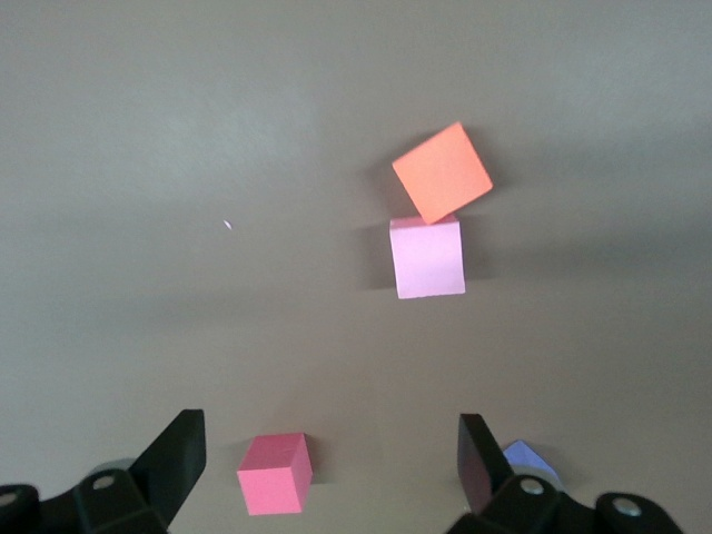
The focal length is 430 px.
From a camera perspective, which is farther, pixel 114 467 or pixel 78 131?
pixel 78 131

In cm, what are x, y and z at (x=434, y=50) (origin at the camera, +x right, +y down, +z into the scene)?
(6.7, -19.7, 38.1)

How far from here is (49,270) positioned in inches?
18.68

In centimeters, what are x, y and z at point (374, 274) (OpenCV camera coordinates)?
(1.5, 0.2, 44.4)

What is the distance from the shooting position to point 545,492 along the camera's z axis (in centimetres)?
10.2

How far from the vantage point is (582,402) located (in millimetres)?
463

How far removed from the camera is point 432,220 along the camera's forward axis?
36.5cm

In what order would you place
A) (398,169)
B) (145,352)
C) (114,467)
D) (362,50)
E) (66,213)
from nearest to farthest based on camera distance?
(114,467)
(398,169)
(362,50)
(66,213)
(145,352)

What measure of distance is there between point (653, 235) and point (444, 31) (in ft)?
0.90

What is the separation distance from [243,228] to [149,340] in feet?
0.58

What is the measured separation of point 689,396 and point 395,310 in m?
0.32

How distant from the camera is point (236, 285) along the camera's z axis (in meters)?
0.46

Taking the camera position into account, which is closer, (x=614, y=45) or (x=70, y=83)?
(x=614, y=45)

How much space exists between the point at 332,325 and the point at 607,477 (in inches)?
14.15

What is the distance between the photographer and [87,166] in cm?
43.7

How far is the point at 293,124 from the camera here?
409 mm

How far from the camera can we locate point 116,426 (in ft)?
1.73
